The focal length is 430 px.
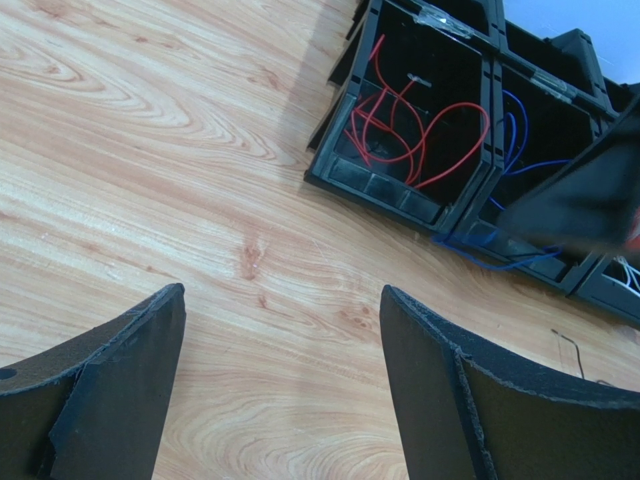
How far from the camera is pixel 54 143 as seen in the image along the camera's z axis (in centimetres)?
27.6

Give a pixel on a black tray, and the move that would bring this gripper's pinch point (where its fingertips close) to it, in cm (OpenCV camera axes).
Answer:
(383,190), offset (5.9, -5.7, 17.6)

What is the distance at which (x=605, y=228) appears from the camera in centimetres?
22.7

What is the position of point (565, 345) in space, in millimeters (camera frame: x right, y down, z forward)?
(210, 91, 389)

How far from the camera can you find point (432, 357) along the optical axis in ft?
0.323

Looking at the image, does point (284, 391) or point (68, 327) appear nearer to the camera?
point (68, 327)

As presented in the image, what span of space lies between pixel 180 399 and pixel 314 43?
0.355 m

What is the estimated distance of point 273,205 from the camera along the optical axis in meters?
0.328

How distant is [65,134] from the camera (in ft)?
0.926

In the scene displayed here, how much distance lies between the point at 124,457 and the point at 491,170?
305 mm

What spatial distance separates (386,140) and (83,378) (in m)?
0.368

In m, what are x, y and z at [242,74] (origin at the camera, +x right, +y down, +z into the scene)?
(-0.069, -0.146, 0.376)

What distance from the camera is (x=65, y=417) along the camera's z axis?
0.064 meters

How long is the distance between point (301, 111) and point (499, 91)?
167mm

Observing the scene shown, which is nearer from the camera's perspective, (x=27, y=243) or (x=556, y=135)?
(x=27, y=243)

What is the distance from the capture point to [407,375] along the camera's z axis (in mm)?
117

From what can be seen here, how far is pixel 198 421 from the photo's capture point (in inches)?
9.46

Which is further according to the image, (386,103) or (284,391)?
(386,103)
